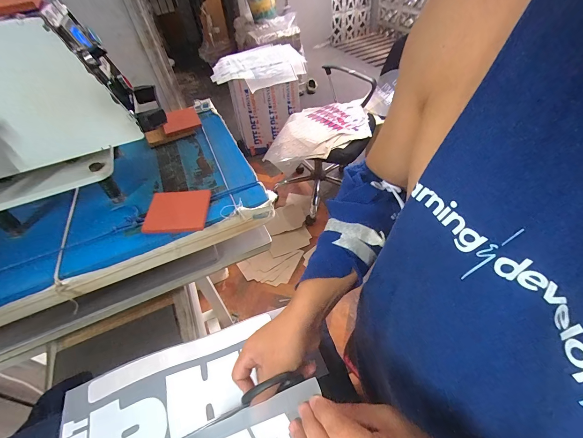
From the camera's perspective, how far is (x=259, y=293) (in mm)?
1490

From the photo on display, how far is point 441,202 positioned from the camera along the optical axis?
213 mm

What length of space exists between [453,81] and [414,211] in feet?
0.328

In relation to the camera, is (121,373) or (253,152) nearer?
(121,373)

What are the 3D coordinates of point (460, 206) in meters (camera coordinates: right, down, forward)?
(0.119, -0.009, 0.199)

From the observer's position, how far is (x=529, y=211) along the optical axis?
0.533 feet

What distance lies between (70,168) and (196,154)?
200 mm

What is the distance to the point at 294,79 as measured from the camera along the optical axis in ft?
6.798

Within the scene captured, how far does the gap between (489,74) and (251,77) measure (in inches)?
79.51

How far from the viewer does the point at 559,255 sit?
154 mm

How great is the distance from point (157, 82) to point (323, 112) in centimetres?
91.6

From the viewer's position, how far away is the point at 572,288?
15.2cm

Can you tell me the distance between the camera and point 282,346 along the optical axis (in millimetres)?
318

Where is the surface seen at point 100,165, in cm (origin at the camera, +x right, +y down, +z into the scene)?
(-29.2, -8.1, 43.1)

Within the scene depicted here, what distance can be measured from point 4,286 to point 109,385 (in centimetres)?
19.2

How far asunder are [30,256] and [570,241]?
579 mm

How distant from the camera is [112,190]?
46.8 centimetres

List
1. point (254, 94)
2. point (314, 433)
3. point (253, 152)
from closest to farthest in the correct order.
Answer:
point (314, 433) < point (254, 94) < point (253, 152)

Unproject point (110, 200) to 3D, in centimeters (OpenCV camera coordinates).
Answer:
(-29.6, -2.9, 46.1)

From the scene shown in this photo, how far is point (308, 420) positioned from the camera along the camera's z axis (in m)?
0.251

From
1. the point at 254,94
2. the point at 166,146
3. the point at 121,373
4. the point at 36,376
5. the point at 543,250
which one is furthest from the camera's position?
the point at 254,94

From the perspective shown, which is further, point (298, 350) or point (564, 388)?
point (298, 350)

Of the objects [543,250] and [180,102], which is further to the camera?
[180,102]
